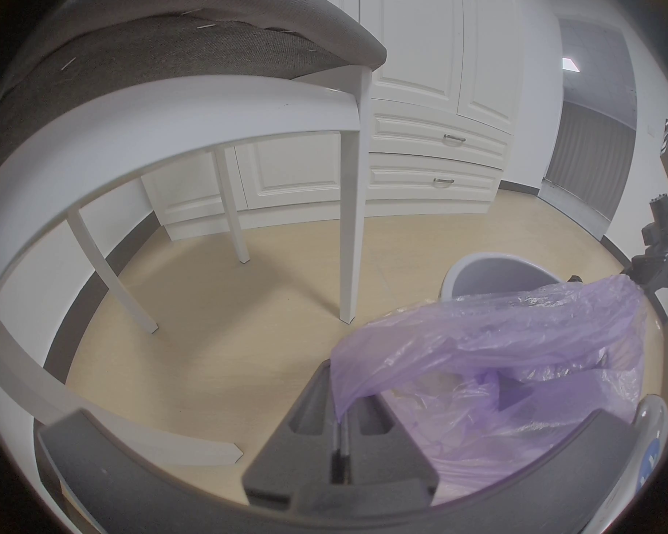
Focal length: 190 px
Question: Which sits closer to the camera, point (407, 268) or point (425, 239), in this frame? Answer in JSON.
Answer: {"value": "point (407, 268)"}

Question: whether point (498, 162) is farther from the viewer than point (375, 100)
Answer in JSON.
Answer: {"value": true}

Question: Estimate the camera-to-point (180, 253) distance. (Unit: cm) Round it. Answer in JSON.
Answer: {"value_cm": 60}

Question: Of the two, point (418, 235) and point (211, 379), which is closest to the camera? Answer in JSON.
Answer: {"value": "point (211, 379)"}

